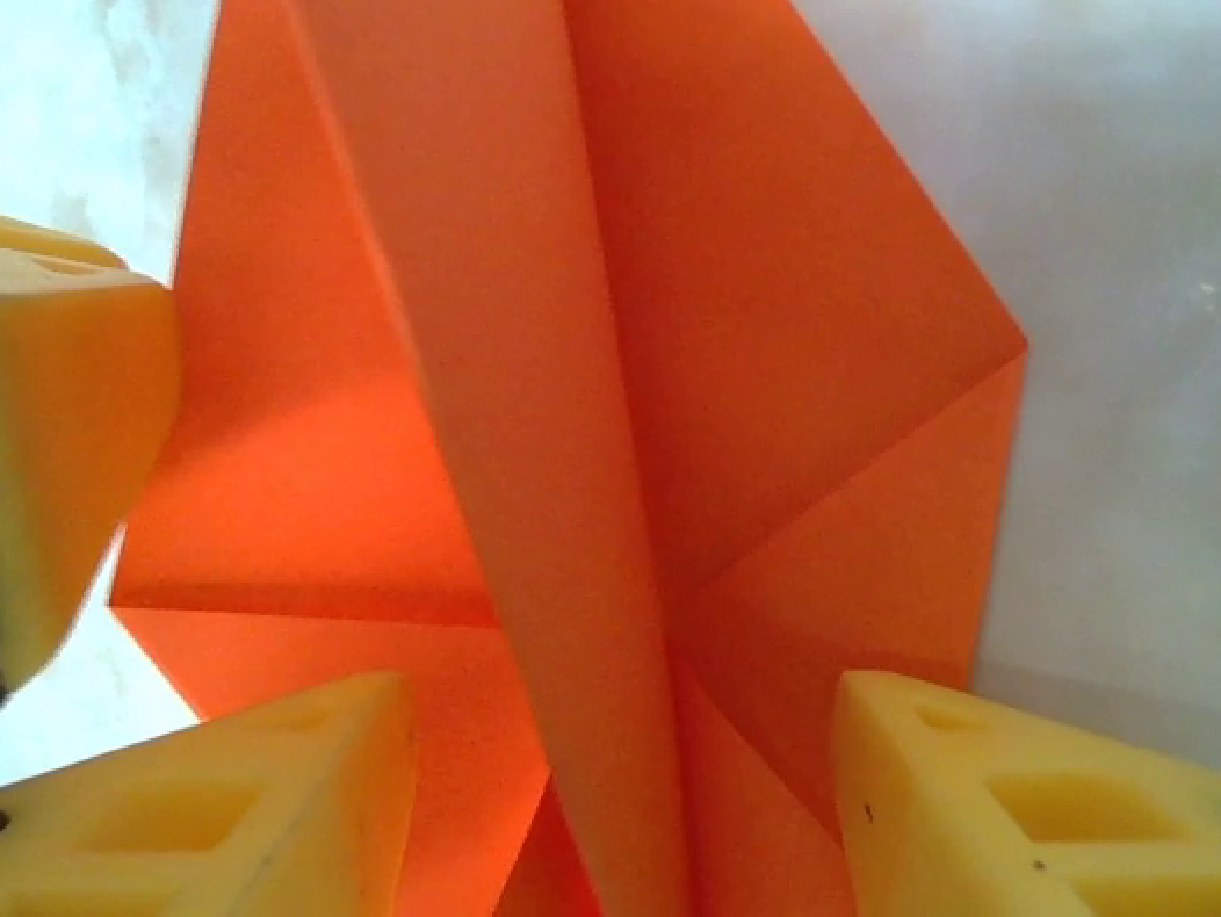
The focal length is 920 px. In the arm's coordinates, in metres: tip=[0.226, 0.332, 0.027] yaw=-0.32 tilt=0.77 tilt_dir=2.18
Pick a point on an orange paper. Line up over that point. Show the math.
Orange paper: pixel (690, 446)
Where the gripper would land: (626, 714)
Gap right in the picture: about 0.001 m
Gap up in the picture: about 0.027 m
Picture right, in the arm's axes = (cos(yaw), sin(yaw)) = (cos(-0.32), sin(-0.32)) = (0.949, -0.315)
Picture up, in the arm's axes = (-sin(yaw), cos(yaw)) = (0.315, 0.949)
Move = gap right * picture right + gap up * picture up = 0.001 * (0.949, -0.315) + 0.027 * (0.315, 0.949) = (0.009, 0.025) m
New position = tip + move = (0.226, 0.332) + (0.009, 0.025) = (0.235, 0.357) m
Length of the move = sqrt(0.009^2 + 0.025^2) = 0.027 m
Lined up to begin with (within 0.02 m)? 0.027 >= 0.02, so no
